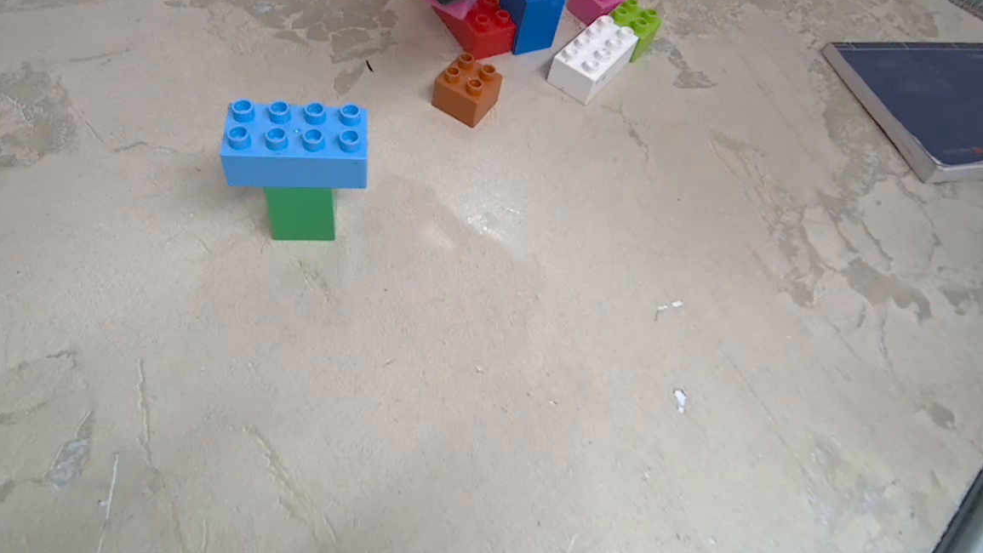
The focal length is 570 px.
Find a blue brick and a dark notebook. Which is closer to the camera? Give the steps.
Blue brick: at (288, 145), depth ≈ 25.0 cm
Dark notebook: at (975, 109), depth ≈ 40.4 cm
Compare the depths: 25.0 < 40.4
Closer: blue brick
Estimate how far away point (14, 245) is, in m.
0.272
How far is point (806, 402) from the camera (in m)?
0.274
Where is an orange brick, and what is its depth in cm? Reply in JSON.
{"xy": [470, 81], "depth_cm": 34.1}
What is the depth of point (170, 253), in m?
0.278
